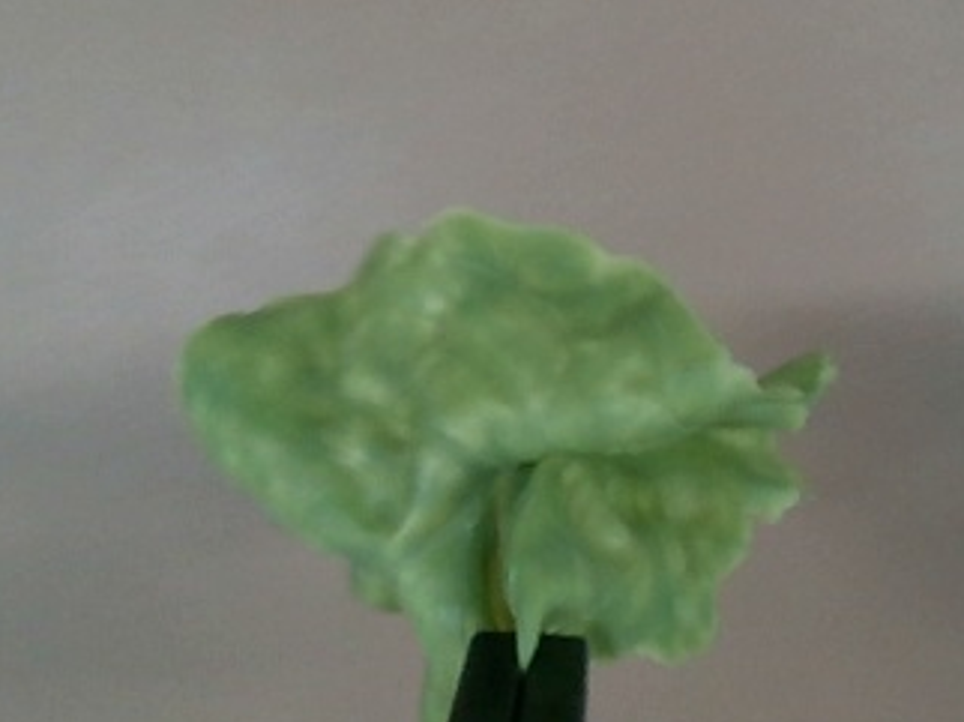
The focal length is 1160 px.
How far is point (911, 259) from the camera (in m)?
0.408
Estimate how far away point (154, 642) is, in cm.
42.1
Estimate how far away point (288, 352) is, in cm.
16.0
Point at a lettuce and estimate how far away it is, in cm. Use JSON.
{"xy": [501, 420], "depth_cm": 15.8}
